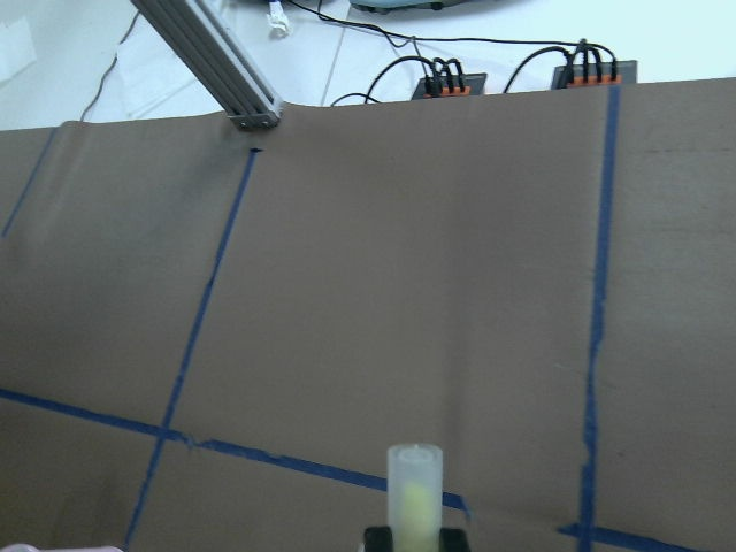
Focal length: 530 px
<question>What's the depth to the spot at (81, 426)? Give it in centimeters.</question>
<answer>57.4 cm</answer>
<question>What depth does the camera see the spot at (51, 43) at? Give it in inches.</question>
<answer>45.9 in</answer>
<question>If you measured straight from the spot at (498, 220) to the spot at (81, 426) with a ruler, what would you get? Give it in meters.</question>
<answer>0.489 m</answer>
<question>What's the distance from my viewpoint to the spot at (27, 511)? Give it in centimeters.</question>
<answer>55.3 cm</answer>
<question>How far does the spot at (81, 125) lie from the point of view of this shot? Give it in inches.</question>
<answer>31.9 in</answer>
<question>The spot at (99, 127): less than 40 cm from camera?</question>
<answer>no</answer>
